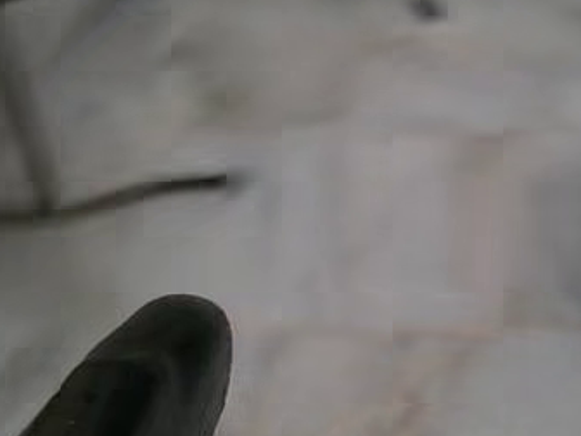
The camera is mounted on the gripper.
the depth at the spot at pixel (445,211) in millimetres?
about 824 mm
the depth at the spot at pixel (268,196) in millimetres?
about 926 mm
the depth at the spot at pixel (434,395) in millimetres?
about 744 mm
the depth at the spot at pixel (267,208) in millimetres?
about 920 mm
the depth at the spot at pixel (500,127) in millimetres?
about 831 mm
the depth at the spot at pixel (312,68) in millimetres?
about 972 mm
